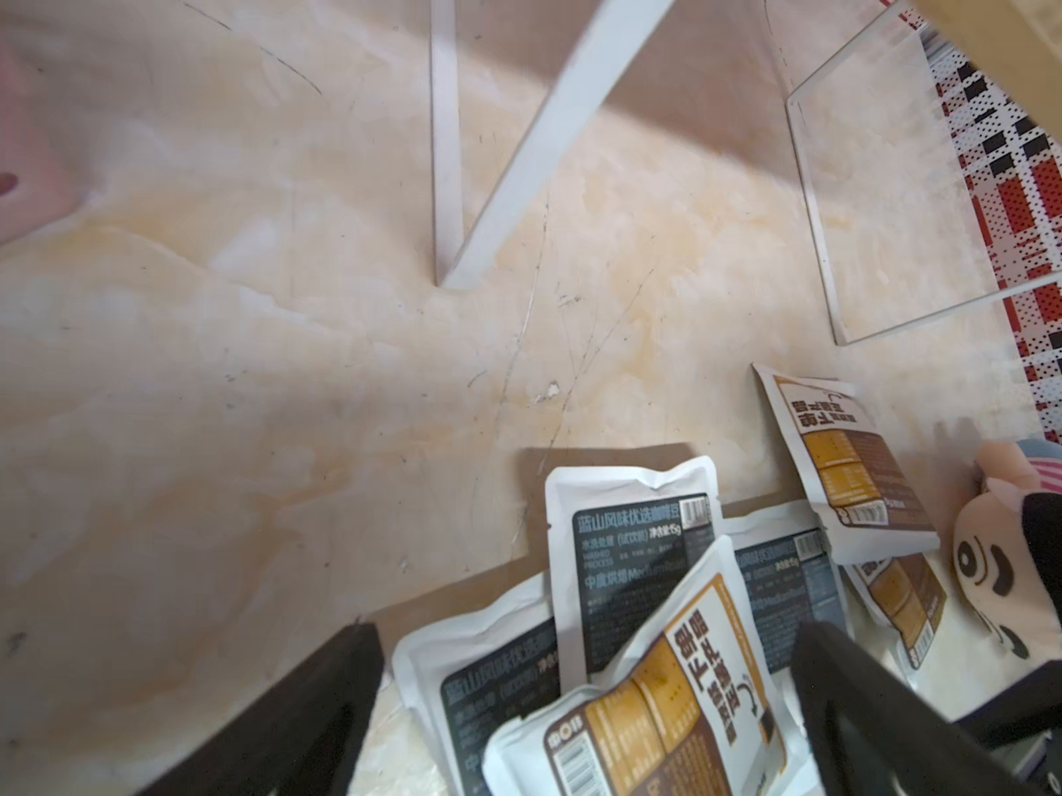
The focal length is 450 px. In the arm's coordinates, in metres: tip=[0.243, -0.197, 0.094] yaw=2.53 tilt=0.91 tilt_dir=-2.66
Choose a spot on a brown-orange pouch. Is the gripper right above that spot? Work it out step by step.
Brown-orange pouch: at (666, 688)
Where the gripper would land: (466, 603)
Error right in the image ≈ 0.062 m
Error up in the image ≈ -0.026 m
Image right, in the arm's axes = (cos(yaw), sin(yaw)) = (cos(2.53), sin(2.53)) = (-0.819, 0.574)
Image up, in the arm's axes = (-sin(yaw), cos(yaw)) = (-0.574, -0.819)
Move = error right × image right + error up × image up = 0.062 × (-0.819, 0.574) + (-0.026) × (-0.574, -0.819) = (-0.036, 0.057) m
New position = tip + move = (0.243, -0.197) + (-0.036, 0.057) = (0.207, -0.140) m
Distance to move = √((-0.036)² + 0.057²) = 0.067 m
Lined up (within 0.02 m)? 0.067 ≥ 0.02, so no
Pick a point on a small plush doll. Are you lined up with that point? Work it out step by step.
Small plush doll: at (1004, 551)
Where the gripper would land: (466, 603)
Error right in the image ≈ 0.343 m
Error up in the image ≈ 0.014 m
Image right, in the arm's axes = (cos(yaw), sin(yaw)) = (cos(2.53), sin(2.53)) = (-0.819, 0.574)
Image up, in the arm's axes = (-sin(yaw), cos(yaw)) = (-0.574, -0.819)
Move = error right × image right + error up × image up = 0.343 × (-0.819, 0.574) + 0.014 × (-0.574, -0.819) = (-0.289, 0.185) m
New position = tip + move = (0.243, -0.197) + (-0.289, 0.185) = (-0.046, -0.012) m
Distance to move = √((-0.289)² + 0.185²) = 0.343 m
Lined up (within 0.02 m)? 0.343 ≥ 0.02, so no
